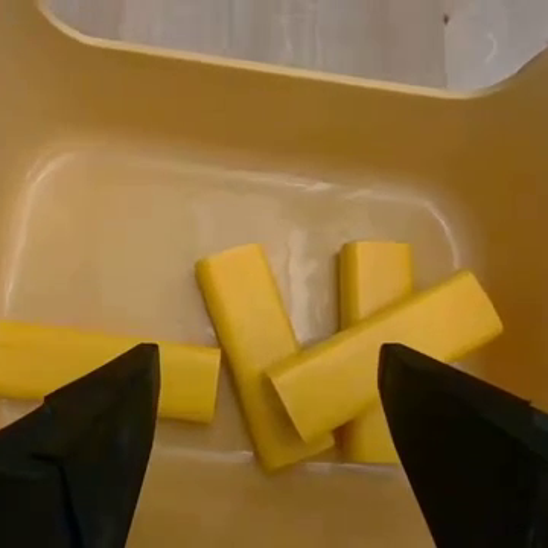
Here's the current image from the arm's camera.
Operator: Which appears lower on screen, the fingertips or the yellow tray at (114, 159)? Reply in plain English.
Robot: In the photo, the fingertips appear lower than the yellow tray at (114, 159).
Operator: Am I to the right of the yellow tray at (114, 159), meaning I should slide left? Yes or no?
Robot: Yes.
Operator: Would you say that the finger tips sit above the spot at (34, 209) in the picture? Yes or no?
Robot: No.
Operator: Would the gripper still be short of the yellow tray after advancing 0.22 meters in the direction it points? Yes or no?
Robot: No.
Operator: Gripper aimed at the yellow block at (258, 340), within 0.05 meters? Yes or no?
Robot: Yes.
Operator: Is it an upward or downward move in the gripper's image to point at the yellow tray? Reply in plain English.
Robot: In the gripper's camera frame, the direction toward the yellow tray is up.
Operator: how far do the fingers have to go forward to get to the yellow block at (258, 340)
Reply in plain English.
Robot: Projected onto the approach axis, the distance from the fingertips to the yellow block at (258, 340) comes to 0.048 meters.
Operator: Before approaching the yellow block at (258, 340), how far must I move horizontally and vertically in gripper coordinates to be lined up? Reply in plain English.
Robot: The in-plane displacement from the gripper axis to the yellow block at (258, 340) amounts to 0.001 meters to the left and 0.021 meters down.
